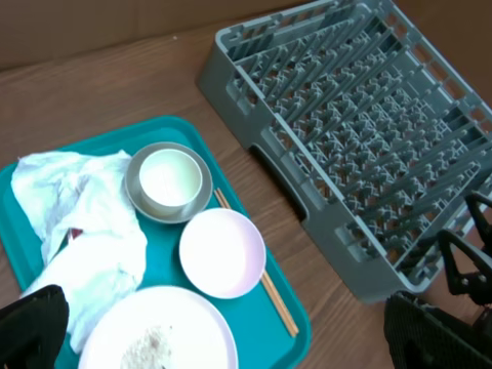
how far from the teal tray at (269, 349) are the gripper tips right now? Approximately 41.3 cm
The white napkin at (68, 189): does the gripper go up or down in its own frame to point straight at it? Down
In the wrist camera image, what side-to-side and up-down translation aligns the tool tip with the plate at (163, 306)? Left: 8.2 cm, down: 25.4 cm
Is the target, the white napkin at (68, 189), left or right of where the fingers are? Left
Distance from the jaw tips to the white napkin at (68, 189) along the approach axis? Approximately 30.6 cm
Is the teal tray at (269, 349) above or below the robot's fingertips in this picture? Below
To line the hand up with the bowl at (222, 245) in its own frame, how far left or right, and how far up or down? Left: 0.6 cm, down: 20.4 cm
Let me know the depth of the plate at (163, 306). Approximately 42.5 cm
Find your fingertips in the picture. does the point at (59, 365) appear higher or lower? Lower
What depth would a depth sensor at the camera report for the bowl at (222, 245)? Approximately 45.9 cm
